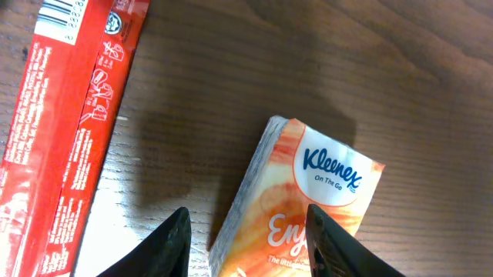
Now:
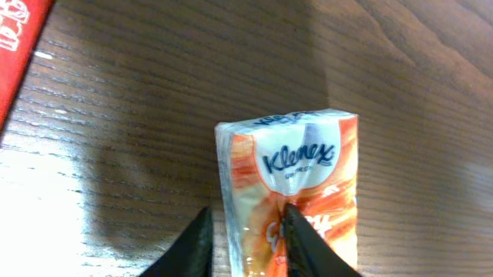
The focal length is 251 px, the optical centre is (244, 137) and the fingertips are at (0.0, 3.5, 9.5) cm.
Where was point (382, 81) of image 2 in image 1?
[405, 100]
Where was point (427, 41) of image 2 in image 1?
[450, 56]
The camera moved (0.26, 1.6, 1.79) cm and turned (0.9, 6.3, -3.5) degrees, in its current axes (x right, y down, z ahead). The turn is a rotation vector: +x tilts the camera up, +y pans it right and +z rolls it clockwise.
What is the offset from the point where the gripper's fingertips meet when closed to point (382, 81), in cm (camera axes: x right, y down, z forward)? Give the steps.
In image 1: (405, 100)
Lens distortion: small
Without the rotation = (405, 100) rotated by (-0.9, -6.3, 3.5) degrees = (370, 115)
Parallax in y = 115 - 81 = 34 px
Pixels from centre = 115 - 137 = -22 px
Depth = (focal length * move down - pixels from centre * move ahead) / parallax = (251 * 1.6 - (-22) * 1.79) / 34 = (401.6 - (-39.38)) / 34 = 440.98 / 34 = 13.0 cm
Right of the camera = (x - centre x) * depth / focal length = (382 - 244) * 13.0 / 251 = 7.1 cm
Down from the camera = (y - centre y) * depth / focal length = (81 - 137) * 13.0 / 251 = -2.9 cm
Offset = (right, down, depth) - fingertips = (7.1, -2.9, 13.0) - (0.0, 3.5, 9.5) = (7.1, -6.4, 3.5) cm
Between the fingers? no
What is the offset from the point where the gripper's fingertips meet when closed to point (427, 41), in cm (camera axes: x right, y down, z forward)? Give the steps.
In image 1: (450, 56)
Lens distortion: small
Without the rotation = (450, 56) rotated by (-0.9, -6.3, 3.5) degrees = (411, 77)
Parallax in y = 77 - 41 = 36 px
Pixels from centre = 77 - 137 = -60 px
Depth = (focal length * move down - pixels from centre * move ahead) / parallax = (251 * 1.6 - (-60) * 1.79) / 36 = (401.6 - (-107.4)) / 36 = 509 / 36 = 14.1 cm
Right of the camera ≈ 10.5 cm
Down from the camera ≈ -5.4 cm
Offset = (right, down, depth) - fingertips = (10.5, -5.4, 14.1) - (0.0, 3.5, 9.5) = (10.5, -8.9, 4.6) cm
Between the fingers? no
